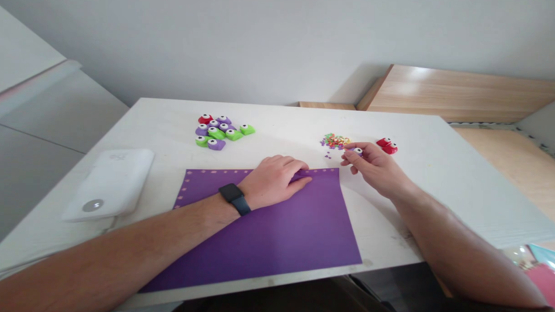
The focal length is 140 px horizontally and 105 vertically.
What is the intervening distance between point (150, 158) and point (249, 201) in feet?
0.75

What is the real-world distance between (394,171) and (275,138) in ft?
0.85

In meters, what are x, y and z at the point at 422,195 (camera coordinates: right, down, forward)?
(0.214, 0.078, 0.182)

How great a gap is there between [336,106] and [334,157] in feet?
2.66

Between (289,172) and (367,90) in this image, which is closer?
(289,172)

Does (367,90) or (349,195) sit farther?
(367,90)

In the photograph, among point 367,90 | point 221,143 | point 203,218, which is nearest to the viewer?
point 203,218

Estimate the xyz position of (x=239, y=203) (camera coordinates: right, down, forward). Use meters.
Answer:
(-0.053, 0.090, 0.212)

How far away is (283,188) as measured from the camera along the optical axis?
9.27 inches

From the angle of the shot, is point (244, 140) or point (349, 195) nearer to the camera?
point (349, 195)

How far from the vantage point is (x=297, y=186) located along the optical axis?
258mm

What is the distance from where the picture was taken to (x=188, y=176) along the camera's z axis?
29.0 cm

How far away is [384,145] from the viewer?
0.35 m

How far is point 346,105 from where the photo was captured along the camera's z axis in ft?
3.05

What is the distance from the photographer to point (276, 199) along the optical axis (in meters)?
0.23

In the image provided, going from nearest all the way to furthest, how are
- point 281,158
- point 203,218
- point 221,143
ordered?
point 203,218 < point 281,158 < point 221,143

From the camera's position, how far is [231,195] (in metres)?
0.21

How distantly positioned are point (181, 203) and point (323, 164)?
0.28m

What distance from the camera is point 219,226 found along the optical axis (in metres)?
0.21

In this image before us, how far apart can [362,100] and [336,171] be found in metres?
0.87

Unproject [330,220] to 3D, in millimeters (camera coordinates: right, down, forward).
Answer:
(94, 151, 240)

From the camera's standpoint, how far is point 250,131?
0.35 metres

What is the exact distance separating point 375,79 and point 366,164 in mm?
876
